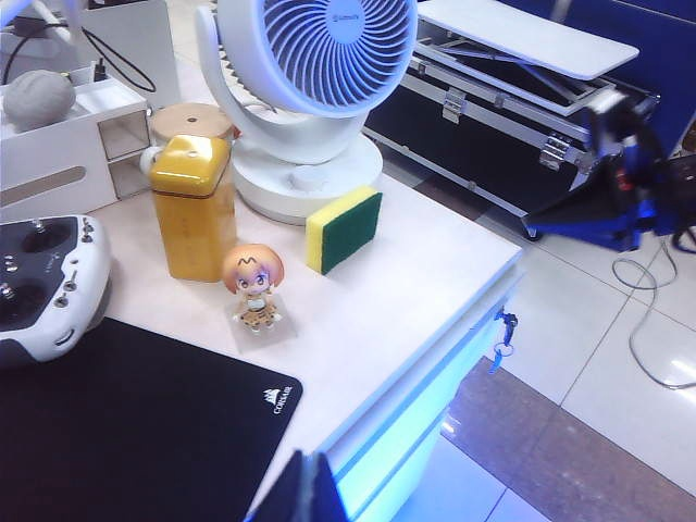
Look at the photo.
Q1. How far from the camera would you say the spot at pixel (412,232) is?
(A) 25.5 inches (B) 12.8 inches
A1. A

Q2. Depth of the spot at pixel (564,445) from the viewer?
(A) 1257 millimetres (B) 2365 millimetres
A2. A

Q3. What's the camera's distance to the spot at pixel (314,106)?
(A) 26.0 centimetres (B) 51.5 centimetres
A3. B

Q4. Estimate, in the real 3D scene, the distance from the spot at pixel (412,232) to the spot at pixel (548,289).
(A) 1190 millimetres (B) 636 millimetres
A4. A

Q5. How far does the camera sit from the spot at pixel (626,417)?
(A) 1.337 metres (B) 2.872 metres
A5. A

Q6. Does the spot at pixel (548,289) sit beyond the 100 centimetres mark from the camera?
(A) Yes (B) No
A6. A

